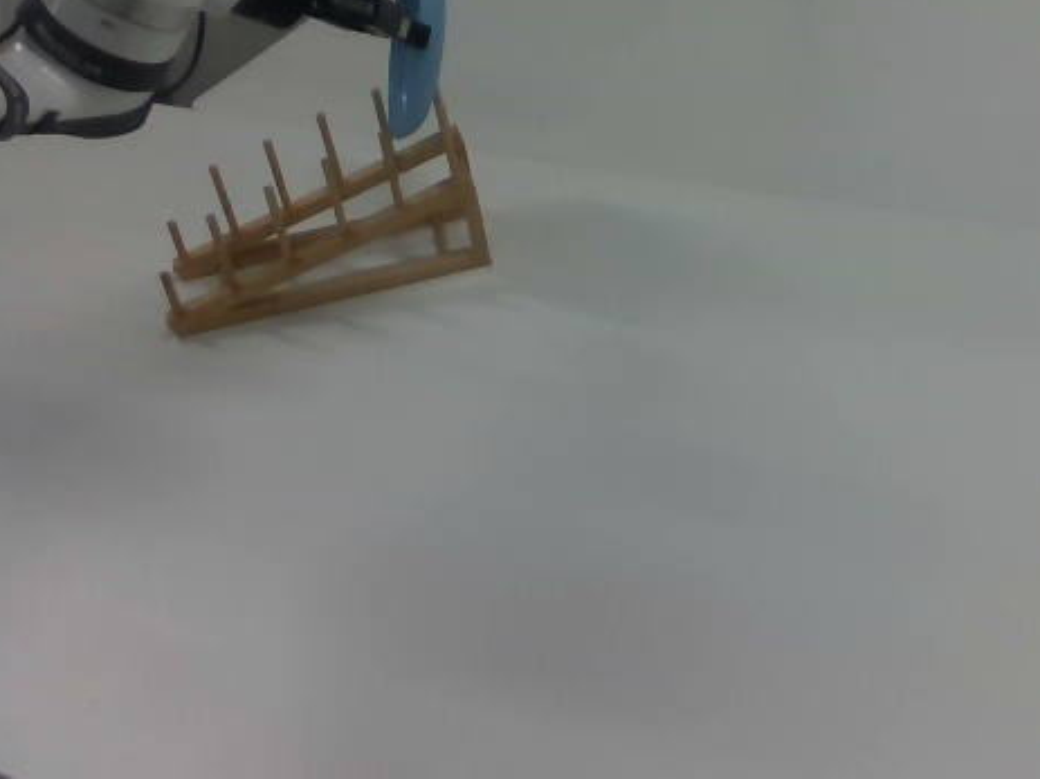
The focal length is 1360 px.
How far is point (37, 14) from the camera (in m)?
0.935
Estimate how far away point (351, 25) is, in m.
1.133
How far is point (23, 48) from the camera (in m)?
0.934
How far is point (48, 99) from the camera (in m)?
0.907
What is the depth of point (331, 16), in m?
1.119
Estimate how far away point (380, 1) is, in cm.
110.1
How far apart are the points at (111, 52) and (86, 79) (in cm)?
2.6
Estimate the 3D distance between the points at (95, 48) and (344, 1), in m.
0.227
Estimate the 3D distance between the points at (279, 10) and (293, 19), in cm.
1.5
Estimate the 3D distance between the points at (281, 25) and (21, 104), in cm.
26.4
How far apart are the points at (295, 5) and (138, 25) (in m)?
0.177
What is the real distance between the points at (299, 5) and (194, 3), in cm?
14.3
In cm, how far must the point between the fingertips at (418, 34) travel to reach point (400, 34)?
2.7
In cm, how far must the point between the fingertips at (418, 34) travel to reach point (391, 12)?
6.2
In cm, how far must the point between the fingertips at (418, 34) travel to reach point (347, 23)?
8.4
